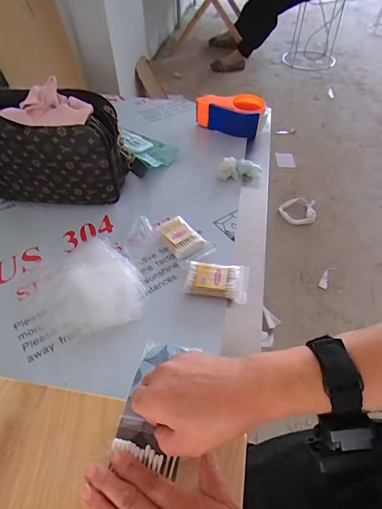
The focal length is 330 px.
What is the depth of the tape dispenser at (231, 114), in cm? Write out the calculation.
Edges: (196, 99), (263, 114)
Actual span ≈ 16.4 cm
Span in pixels = sqrt((263 - 196)^2 + (114 - 99)^2) = 69 px
Depth = focal length * actual span / span in pixels = 330 * 16.4 / 69 = 78.4 cm
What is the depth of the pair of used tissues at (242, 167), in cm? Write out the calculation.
Edges: (217, 171), (261, 170)
Actual span ≈ 9.0 cm
Span in pixels = sqrt((261 - 217)^2 + (171 - 170)^2) = 44 px
Depth = focal length * actual span / span in pixels = 330 * 9.0 / 44 = 67.5 cm
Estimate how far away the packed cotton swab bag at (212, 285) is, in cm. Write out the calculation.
Edges: (186, 276), (248, 285)
Actual span ≈ 9.1 cm
Span in pixels = sqrt((248 - 186)^2 + (285 - 276)^2) = 63 px
Depth = focal length * actual span / span in pixels = 330 * 9.1 / 63 = 47.7 cm
